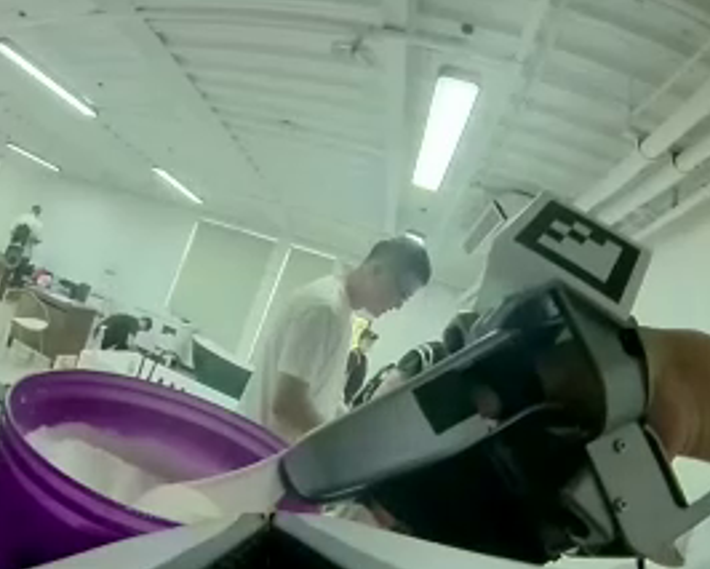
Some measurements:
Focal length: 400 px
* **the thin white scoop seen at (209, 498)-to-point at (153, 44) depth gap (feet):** 7.2
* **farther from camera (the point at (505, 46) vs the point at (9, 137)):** point at (9, 137)
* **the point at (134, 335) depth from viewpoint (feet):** 13.6
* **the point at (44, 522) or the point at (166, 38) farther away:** point at (166, 38)
